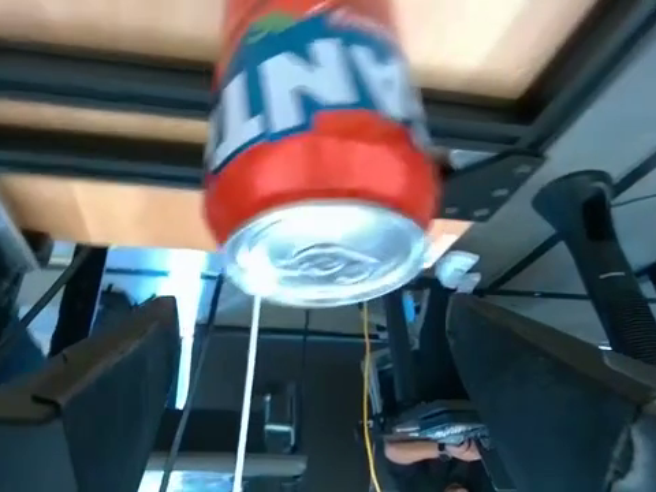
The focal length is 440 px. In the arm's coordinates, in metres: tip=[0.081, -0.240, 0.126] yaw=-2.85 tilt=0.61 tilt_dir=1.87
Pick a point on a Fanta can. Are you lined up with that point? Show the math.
Fanta can: pixel (320, 163)
Going straight down, the gripper lands at: (301, 258)
Offset right in the picture ≈ 0.003 m
Offset up in the picture ≈ 0.025 m
Picture right, in the arm's axes = (cos(yaw), sin(yaw)) = (cos(-2.85), sin(-2.85)) = (-0.958, -0.287)
Picture up, in the arm's axes = (-sin(yaw), cos(yaw)) = (0.287, -0.958)
Move = offset right × picture right + offset up × picture up = 0.003 × (-0.958, -0.287) + 0.025 × (0.287, -0.958) = (0.004, -0.025) m
New position = tip + move = (0.081, -0.240) + (0.004, -0.025) = (0.085, -0.265) m
Distance to move = √(0.004² + (-0.025)²) = 0.025 m
Lined up (within 0.02 m)? 0.025 ≥ 0.02, so no
